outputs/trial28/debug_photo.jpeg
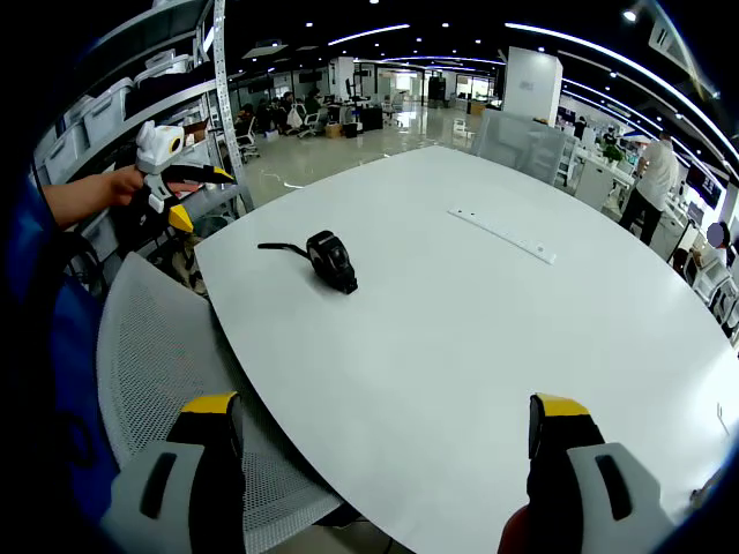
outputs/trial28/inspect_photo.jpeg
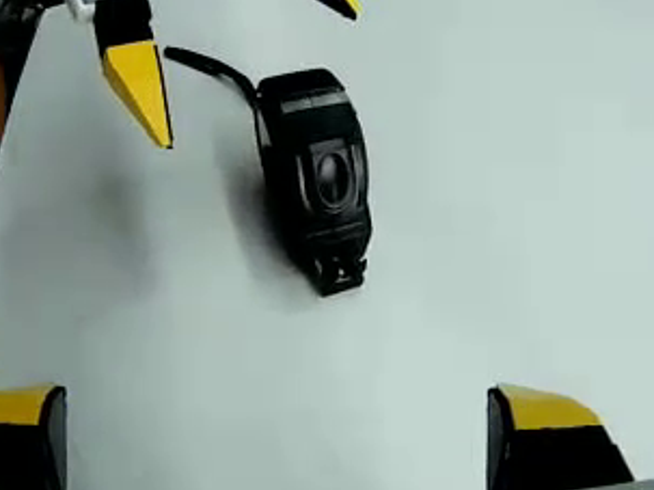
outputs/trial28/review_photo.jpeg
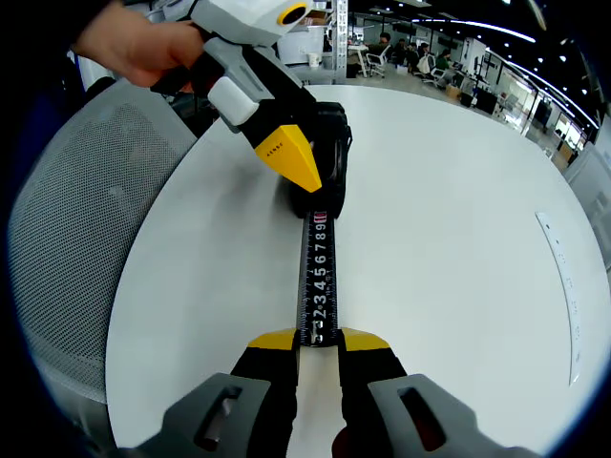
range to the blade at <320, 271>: 13.6 cm
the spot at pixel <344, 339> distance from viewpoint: 9.2 cm
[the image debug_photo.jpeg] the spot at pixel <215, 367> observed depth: 30.1 cm
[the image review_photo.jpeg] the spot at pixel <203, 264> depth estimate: 15.7 cm
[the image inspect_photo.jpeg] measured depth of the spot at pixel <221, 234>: 25.9 cm
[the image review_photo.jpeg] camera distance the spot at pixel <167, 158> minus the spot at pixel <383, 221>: 8.1 cm
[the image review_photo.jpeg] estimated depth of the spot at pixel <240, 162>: 23.6 cm
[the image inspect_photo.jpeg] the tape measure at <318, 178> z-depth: 21.1 cm
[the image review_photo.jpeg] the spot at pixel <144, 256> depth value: 16.4 cm
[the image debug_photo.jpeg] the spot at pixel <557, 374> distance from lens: 28.5 cm
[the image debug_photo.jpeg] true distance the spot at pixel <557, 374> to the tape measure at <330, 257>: 40.9 cm
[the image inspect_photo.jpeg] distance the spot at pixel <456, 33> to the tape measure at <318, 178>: 28.3 cm
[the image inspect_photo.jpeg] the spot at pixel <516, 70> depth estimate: 36.5 cm
